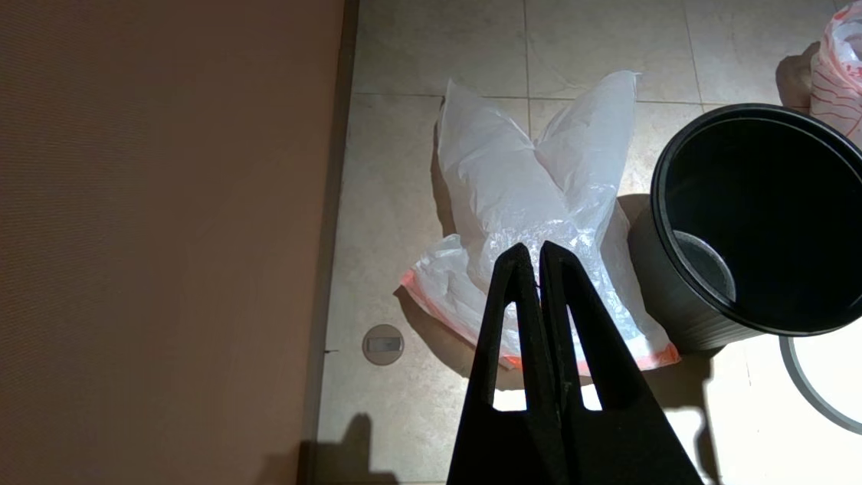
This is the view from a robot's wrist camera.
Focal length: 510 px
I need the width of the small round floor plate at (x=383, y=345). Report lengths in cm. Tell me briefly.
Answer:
About 6.1 cm, judging by the image.
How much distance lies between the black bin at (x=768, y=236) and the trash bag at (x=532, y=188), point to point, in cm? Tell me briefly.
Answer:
It comes to 34.8 cm.
